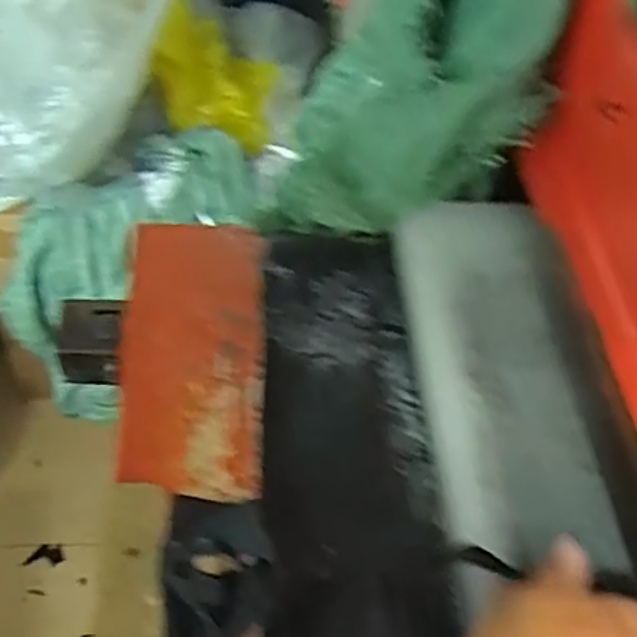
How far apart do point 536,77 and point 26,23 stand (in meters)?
0.675

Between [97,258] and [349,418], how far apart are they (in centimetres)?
80.6

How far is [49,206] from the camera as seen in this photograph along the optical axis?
1.319 m

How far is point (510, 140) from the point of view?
732 millimetres

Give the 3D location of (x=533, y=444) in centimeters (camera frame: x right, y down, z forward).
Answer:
(16.2, 9.6, 60.0)

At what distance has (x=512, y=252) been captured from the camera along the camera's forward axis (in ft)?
2.350

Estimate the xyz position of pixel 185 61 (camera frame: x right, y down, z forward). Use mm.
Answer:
(-234, -441, 1490)

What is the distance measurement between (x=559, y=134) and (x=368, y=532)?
0.378 m

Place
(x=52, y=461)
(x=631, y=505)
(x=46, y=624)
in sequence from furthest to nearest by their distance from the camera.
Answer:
(x=52, y=461), (x=46, y=624), (x=631, y=505)

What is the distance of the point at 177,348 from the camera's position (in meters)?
0.643

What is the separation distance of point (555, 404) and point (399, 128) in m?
0.294

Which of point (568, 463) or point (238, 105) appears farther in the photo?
point (238, 105)

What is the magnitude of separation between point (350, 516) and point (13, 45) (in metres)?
0.812

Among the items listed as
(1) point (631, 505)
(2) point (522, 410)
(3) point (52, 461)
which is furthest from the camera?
(3) point (52, 461)

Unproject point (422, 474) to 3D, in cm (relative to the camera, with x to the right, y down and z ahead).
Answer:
(8.2, 12.4, 62.4)

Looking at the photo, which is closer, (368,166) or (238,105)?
(368,166)

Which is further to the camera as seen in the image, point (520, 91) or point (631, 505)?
point (520, 91)

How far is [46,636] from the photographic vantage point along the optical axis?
1.442 m

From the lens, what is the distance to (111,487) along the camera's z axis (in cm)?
179.6

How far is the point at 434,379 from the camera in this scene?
2.153 feet

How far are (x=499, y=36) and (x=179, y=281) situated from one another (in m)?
0.370

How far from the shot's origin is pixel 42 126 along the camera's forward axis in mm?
1051

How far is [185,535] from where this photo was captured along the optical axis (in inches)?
19.63
